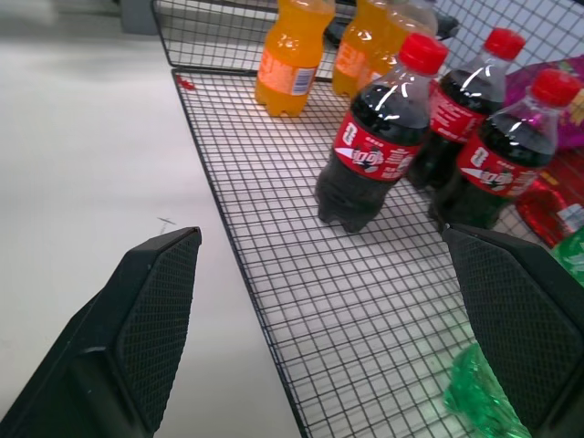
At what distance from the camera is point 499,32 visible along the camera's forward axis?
0.30 meters

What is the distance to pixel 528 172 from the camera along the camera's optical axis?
0.28 meters

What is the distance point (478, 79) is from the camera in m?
0.32

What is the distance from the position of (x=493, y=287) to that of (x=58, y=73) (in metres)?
0.42

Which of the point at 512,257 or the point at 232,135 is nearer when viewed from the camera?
the point at 512,257

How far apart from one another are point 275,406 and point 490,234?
0.17 meters

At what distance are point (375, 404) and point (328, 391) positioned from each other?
0.03 metres

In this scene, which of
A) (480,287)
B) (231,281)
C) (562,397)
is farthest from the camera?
(231,281)

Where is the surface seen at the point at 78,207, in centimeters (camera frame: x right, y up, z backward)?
(-15.2, 0.7, -25.9)

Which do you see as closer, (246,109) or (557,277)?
(557,277)

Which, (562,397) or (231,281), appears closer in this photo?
(562,397)

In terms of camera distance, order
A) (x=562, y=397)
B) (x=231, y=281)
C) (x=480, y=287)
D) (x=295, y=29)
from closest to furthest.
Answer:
(x=562, y=397) → (x=480, y=287) → (x=231, y=281) → (x=295, y=29)

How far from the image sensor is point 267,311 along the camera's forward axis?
9.68 inches

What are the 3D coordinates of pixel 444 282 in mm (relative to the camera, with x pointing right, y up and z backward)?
(138, -57, -313)

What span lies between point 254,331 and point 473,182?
0.22 meters

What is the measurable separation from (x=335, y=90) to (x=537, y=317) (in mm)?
461

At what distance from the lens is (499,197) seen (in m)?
0.30

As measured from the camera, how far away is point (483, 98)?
12.57 inches

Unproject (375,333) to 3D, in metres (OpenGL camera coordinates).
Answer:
(0.063, -0.084, -0.258)

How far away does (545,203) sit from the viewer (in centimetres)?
38.8

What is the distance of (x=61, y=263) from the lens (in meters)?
0.23

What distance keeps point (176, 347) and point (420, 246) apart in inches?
11.61

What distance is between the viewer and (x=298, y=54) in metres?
0.36
